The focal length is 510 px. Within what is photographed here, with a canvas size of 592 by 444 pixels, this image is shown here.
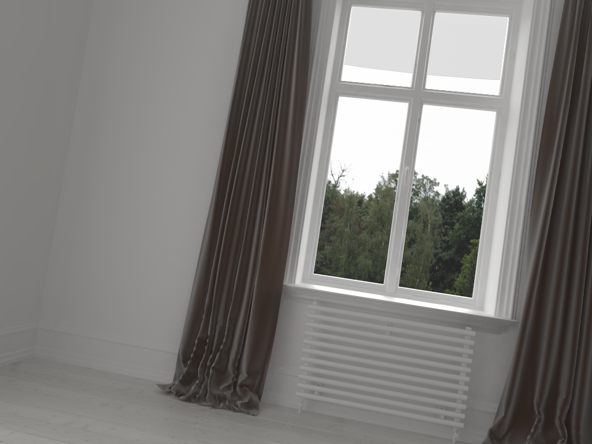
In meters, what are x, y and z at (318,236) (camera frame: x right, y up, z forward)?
(0.14, -0.09, 3.28)

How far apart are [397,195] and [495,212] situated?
593mm

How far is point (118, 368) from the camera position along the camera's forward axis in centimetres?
304

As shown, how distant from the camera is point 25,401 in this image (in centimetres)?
238

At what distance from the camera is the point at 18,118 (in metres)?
2.75

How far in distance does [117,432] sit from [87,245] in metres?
1.33

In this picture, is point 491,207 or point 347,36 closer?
point 491,207

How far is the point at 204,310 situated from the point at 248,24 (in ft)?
5.45

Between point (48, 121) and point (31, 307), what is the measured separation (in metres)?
1.11

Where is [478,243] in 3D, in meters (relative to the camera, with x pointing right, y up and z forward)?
(1.12, -0.13, 3.15)

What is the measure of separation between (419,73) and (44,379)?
9.24 feet

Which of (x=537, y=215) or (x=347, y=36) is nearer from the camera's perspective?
(x=537, y=215)

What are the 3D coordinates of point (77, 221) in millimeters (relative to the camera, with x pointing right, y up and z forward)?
(-1349, 2, 3170)

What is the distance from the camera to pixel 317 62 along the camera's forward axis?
3022 mm

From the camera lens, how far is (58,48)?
2.99 meters

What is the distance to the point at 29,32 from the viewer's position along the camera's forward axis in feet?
9.01

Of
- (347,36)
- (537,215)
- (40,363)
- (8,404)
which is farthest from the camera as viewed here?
(347,36)

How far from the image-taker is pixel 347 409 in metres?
2.83

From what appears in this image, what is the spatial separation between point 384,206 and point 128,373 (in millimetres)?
1855

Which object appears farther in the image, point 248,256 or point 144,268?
point 144,268

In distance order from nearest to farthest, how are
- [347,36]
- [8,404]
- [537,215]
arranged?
[8,404], [537,215], [347,36]

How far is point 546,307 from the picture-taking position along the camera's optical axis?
103 inches

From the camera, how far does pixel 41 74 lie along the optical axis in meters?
2.88
